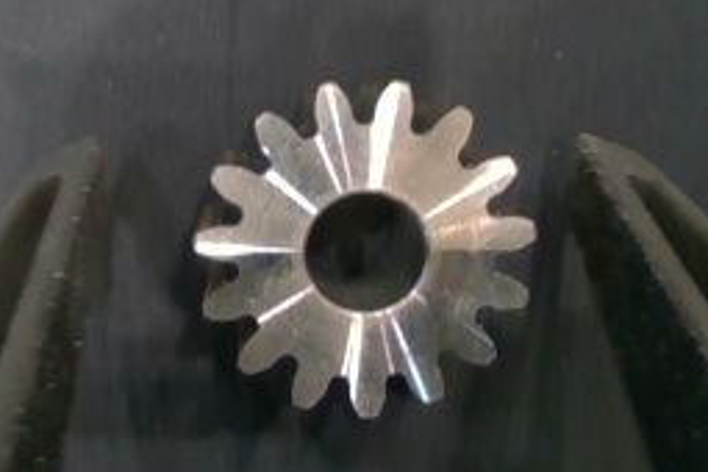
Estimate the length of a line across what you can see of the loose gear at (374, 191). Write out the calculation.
Real span ≈ 3.8 cm
Edges: (343, 377), (392, 84)
Span in the image = √((392 - 343)² + (377 - 84)²) = 297 px
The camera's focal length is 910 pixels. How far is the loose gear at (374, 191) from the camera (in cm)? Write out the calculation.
Distance from the camera = focal length × real span / span in the image = 910 × 3.8 / 297 = 11.6 cm
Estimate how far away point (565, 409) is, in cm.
13.9
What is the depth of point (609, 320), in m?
0.107
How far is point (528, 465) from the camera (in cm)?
14.0
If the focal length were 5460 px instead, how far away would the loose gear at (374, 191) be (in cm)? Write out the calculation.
Distance from the camera = focal length × real span / span in the image = 5460 × 3.8 / 297 = 69.9 cm
